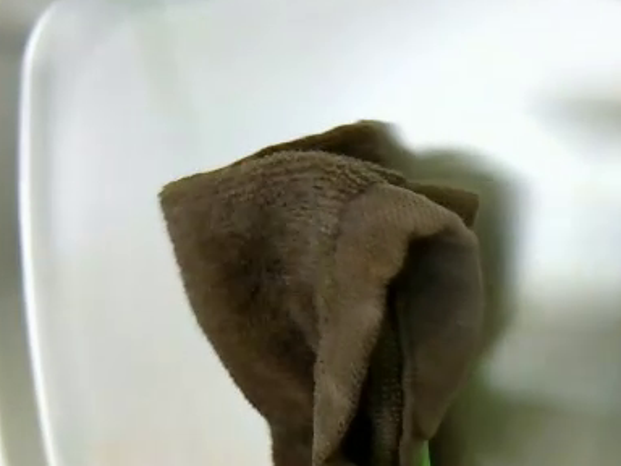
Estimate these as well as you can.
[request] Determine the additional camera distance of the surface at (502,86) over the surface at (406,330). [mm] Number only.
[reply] 47
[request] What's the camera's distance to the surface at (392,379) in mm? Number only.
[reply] 111
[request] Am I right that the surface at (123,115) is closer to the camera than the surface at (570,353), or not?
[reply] no
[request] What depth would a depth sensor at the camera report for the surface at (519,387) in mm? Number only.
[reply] 168
